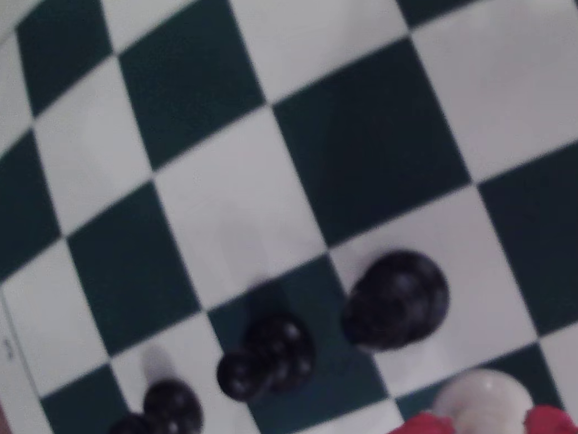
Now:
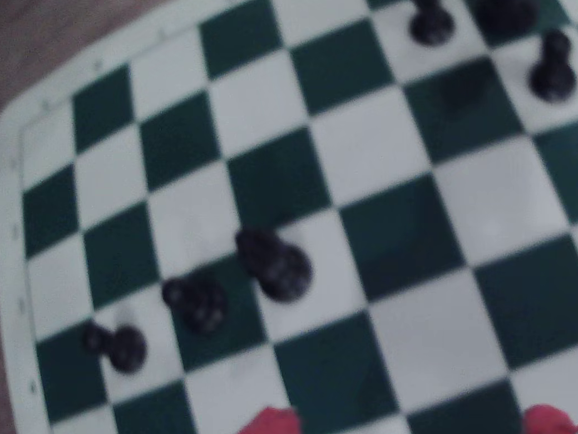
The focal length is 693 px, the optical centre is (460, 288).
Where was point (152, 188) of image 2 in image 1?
[157, 161]
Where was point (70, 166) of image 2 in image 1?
[29, 136]
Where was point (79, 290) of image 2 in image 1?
[82, 324]
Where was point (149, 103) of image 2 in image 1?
[130, 20]
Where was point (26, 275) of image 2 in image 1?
[4, 304]
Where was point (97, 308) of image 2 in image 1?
[113, 350]
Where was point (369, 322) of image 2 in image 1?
[542, 357]
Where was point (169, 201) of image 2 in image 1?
[188, 181]
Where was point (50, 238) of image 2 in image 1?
[24, 248]
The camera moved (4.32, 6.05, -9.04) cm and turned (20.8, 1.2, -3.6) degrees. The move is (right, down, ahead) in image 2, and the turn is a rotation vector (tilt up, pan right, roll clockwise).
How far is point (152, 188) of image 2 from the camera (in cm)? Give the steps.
In image 1: (157, 161)
Lens distortion: too large to triangulate
Estimated depth: about 25.0 cm
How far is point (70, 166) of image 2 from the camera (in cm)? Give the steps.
In image 1: (29, 136)
Lens distortion: too large to triangulate
Estimated depth: about 25.7 cm
